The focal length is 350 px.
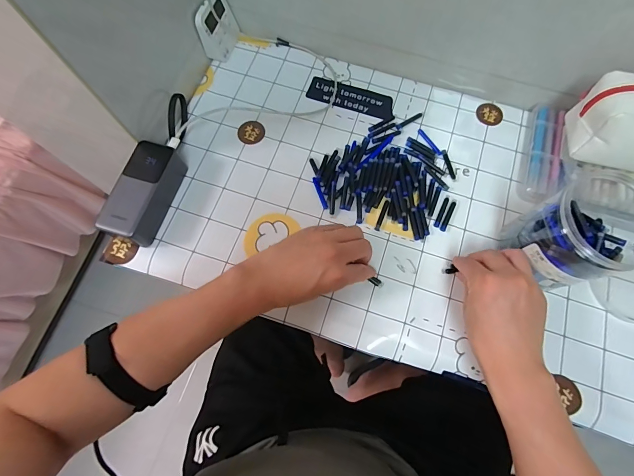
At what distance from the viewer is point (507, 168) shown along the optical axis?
506 mm

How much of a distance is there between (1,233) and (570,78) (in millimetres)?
1139

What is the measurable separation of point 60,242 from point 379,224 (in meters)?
0.90

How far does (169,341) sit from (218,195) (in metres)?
0.22

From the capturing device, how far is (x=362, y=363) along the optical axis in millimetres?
1113

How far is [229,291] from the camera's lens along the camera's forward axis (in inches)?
14.37

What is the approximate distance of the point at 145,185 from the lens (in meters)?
0.46

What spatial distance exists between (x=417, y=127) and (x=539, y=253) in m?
0.26

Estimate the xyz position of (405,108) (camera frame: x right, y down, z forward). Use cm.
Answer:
(13.9, -20.3, 53.9)

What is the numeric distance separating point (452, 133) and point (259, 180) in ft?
0.98

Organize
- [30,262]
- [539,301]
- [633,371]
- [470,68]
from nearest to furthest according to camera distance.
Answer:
[539,301] < [633,371] < [470,68] < [30,262]

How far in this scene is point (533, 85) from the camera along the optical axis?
0.50m

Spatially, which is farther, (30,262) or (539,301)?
(30,262)

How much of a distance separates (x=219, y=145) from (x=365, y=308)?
315 millimetres

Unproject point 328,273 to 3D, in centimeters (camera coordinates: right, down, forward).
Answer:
(1.3, 3.6, 36.9)

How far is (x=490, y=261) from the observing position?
0.39m

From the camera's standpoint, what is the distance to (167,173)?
0.47 m

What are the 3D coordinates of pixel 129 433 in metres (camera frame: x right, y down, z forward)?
(-0.524, 0.547, 1.039)

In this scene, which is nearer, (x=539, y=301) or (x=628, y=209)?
(x=539, y=301)

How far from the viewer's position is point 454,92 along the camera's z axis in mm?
548

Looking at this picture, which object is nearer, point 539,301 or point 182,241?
point 539,301

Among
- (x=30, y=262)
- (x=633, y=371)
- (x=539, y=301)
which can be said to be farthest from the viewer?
(x=30, y=262)

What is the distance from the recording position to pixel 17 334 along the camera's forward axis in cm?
91.9
